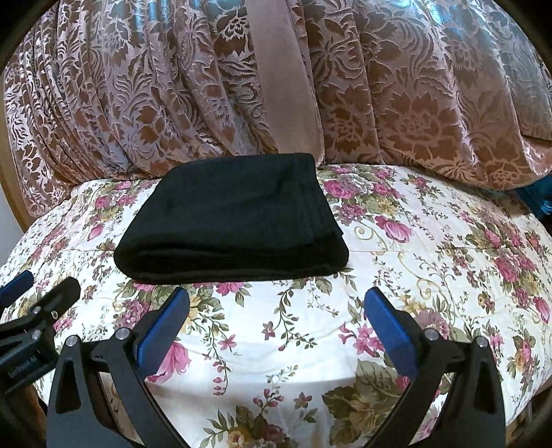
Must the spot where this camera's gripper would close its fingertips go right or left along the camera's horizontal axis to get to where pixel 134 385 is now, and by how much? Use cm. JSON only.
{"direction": "left", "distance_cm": 4.5}

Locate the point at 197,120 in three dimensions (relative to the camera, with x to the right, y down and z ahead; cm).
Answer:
(-18.5, -26.3, 42.9)

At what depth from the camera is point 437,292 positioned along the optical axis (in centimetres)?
21.0

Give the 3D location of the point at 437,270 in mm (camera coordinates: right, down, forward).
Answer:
(233, 56, 237)

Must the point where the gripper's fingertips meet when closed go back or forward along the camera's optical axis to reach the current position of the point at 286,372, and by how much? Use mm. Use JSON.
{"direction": "forward", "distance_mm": 31}

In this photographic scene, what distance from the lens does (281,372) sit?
0.16 m

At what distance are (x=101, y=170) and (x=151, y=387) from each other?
65.7 centimetres

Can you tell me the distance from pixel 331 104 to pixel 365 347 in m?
0.45

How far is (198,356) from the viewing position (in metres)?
0.17

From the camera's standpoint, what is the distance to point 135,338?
0.208ft

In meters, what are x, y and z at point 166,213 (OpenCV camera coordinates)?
(-0.147, -0.024, 0.258)

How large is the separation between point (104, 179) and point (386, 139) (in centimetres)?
86.0

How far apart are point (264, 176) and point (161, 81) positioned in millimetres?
344

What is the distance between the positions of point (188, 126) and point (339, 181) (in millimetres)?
368

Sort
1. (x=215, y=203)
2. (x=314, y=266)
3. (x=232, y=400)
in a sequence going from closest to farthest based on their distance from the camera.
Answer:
(x=232, y=400)
(x=314, y=266)
(x=215, y=203)

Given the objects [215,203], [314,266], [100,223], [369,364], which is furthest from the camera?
[100,223]

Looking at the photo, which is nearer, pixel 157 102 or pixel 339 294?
pixel 339 294

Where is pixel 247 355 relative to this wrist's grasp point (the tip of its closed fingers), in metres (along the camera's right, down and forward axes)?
(-0.027, 0.081, 0.045)

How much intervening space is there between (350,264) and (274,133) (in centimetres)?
33.3

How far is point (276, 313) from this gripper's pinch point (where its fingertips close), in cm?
9.7

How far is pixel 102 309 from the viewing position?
206 mm

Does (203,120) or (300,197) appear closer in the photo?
(300,197)

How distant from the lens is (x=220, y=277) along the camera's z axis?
0.24 meters

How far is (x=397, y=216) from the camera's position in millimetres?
333

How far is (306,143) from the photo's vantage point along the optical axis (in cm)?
42.5

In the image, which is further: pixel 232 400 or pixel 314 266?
pixel 314 266

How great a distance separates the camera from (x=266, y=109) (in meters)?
0.39
